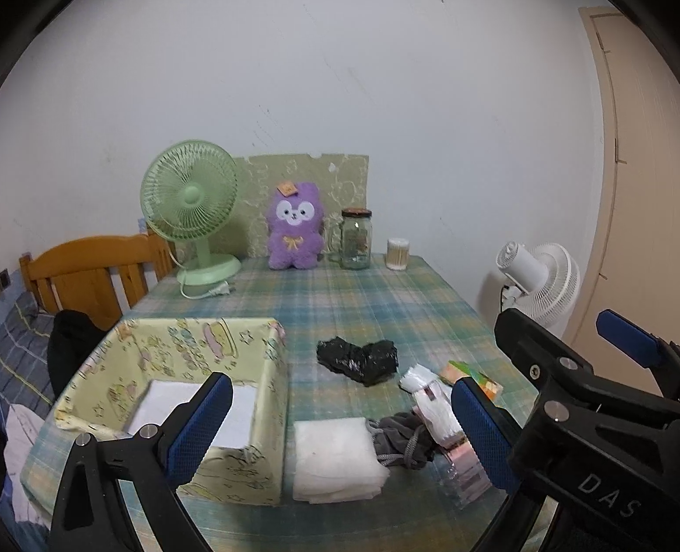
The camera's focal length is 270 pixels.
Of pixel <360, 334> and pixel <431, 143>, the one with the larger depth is pixel <431, 143>.
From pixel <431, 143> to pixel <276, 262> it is twenty-one inches.
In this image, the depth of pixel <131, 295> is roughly twenty-seven inches.
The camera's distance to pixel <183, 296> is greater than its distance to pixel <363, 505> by fourteen inches.
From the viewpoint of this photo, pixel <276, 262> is twenty-five inches away.
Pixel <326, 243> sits twenty-nine inches from the camera.
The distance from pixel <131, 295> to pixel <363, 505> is thirty-six inches.
